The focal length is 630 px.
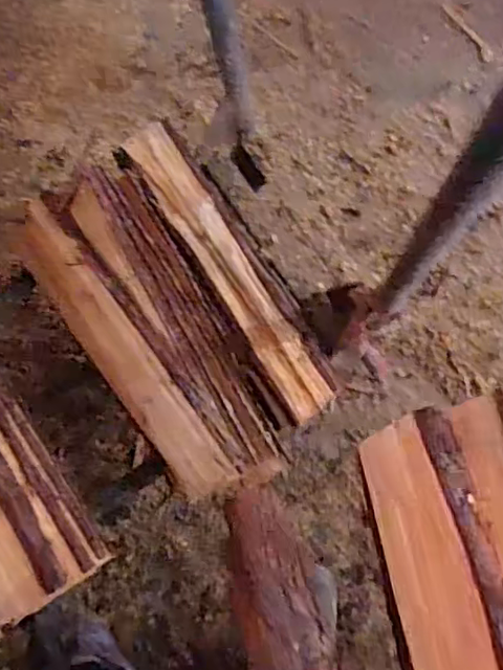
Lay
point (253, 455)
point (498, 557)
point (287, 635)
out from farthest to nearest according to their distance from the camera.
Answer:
1. point (253, 455)
2. point (287, 635)
3. point (498, 557)

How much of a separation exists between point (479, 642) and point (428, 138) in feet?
2.941

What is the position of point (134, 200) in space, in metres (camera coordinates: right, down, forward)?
(-0.171, -0.197, 0.917)

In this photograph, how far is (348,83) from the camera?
1.164 m

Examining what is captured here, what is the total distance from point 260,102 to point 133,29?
29.8 cm

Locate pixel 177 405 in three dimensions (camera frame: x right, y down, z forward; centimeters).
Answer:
(-10.3, 9.8, 88.5)

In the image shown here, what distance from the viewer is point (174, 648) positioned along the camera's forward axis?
3.655 ft

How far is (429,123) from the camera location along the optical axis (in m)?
1.130

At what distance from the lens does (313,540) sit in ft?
3.616

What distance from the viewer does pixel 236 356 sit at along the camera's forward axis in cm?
90.1

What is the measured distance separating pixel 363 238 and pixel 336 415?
325 mm

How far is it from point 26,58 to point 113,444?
2.570 ft

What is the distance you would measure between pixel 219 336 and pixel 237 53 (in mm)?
599

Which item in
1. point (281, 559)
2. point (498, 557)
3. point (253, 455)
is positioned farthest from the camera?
point (281, 559)

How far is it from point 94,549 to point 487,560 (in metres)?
0.574

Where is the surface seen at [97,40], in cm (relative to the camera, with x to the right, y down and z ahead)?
(-29.9, -57.4, 121.0)

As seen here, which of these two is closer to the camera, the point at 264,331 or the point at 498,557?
the point at 498,557

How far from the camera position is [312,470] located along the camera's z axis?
3.676 feet

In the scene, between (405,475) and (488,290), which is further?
(488,290)

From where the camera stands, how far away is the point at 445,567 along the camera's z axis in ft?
1.656

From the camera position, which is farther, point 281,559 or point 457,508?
point 281,559

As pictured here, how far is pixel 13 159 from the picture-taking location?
1238 mm

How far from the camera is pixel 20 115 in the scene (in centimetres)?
123.1
